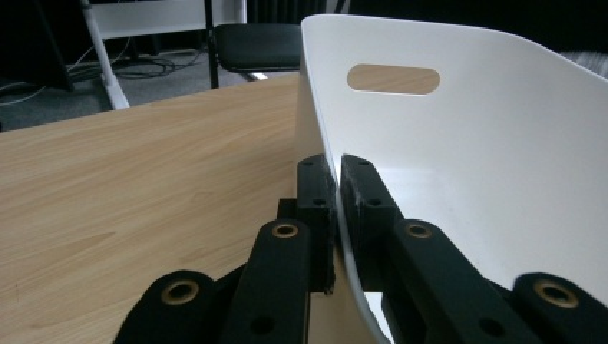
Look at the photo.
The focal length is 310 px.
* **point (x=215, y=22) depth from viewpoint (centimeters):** 171.5
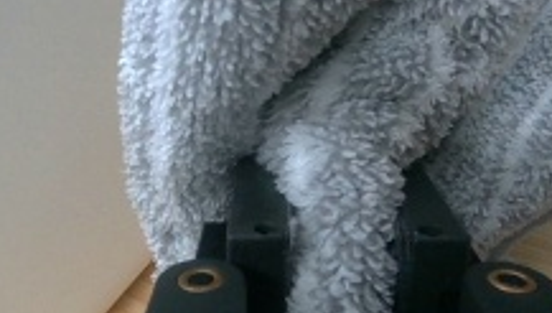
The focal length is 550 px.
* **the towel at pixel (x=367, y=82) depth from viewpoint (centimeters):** 8.6
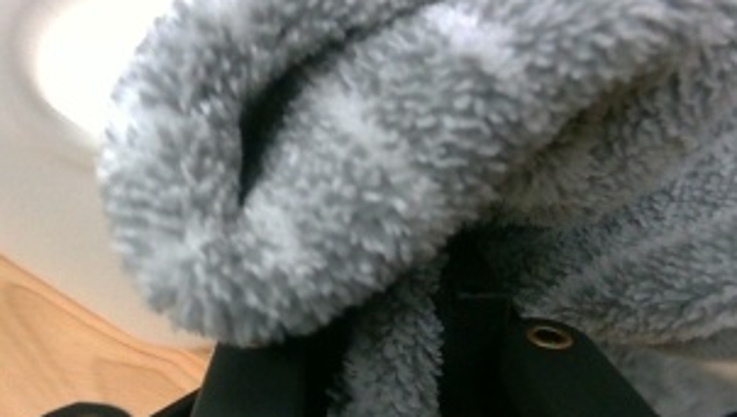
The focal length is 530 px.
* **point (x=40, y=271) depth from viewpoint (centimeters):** 18.9
